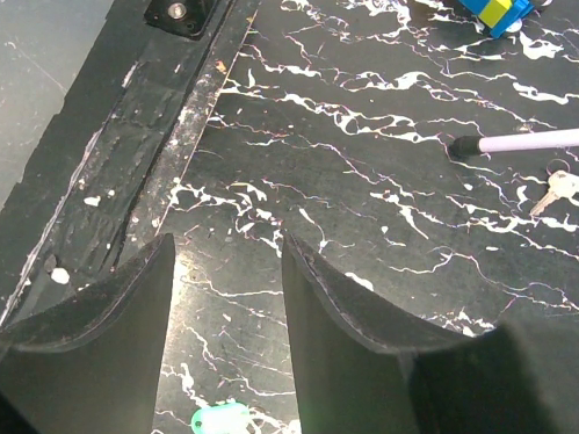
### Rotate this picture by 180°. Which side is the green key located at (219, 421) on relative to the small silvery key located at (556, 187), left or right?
Right

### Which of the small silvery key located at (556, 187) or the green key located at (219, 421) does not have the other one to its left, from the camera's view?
The green key

